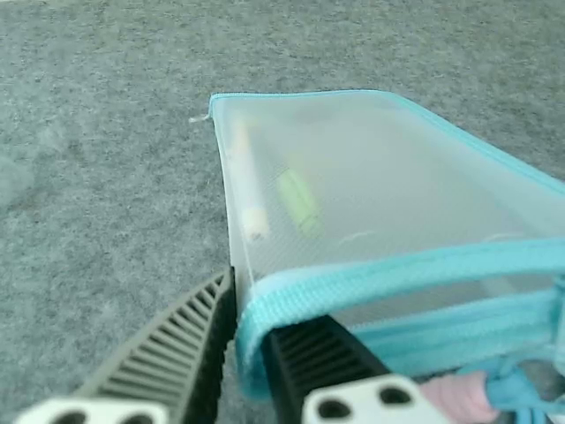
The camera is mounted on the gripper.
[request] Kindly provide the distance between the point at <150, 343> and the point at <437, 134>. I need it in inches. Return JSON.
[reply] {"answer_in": 8.8}
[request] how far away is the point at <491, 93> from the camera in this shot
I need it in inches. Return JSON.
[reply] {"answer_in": 11.6}
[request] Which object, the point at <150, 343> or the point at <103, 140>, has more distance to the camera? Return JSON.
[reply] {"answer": "point at <103, 140>"}
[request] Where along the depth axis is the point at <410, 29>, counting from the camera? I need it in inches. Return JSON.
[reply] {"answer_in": 13.4}
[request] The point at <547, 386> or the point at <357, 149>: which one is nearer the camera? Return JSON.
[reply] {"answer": "point at <547, 386>"}
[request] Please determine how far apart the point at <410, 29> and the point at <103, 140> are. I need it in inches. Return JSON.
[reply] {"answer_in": 10.4}
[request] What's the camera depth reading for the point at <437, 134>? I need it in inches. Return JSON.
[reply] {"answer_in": 10.1}
